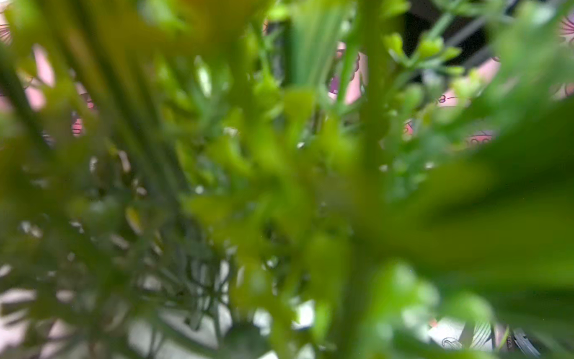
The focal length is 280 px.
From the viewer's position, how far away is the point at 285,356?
6.8 centimetres

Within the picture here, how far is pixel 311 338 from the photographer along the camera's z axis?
0.292ft

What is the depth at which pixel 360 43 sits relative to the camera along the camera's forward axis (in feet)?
0.154

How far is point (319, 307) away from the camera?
0.058 metres

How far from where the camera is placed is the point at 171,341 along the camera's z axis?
106mm
